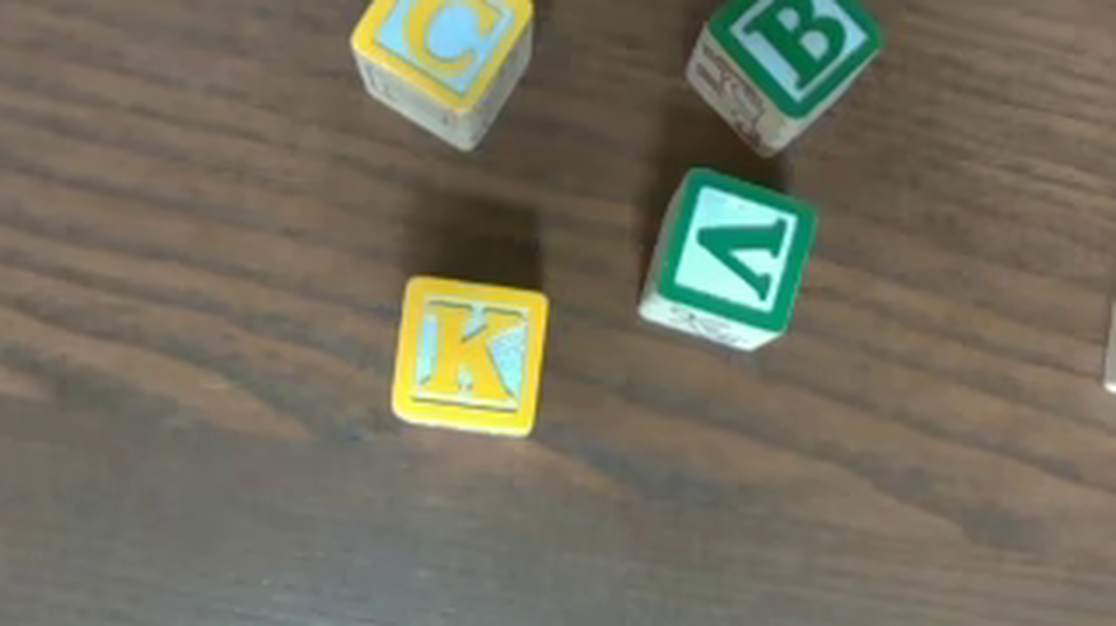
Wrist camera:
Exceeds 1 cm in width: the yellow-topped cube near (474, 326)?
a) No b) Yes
b
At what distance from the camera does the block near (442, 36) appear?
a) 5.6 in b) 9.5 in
b
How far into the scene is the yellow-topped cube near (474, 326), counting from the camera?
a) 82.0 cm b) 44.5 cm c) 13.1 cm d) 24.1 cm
d
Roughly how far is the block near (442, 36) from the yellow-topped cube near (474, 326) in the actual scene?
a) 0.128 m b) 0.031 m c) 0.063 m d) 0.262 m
c
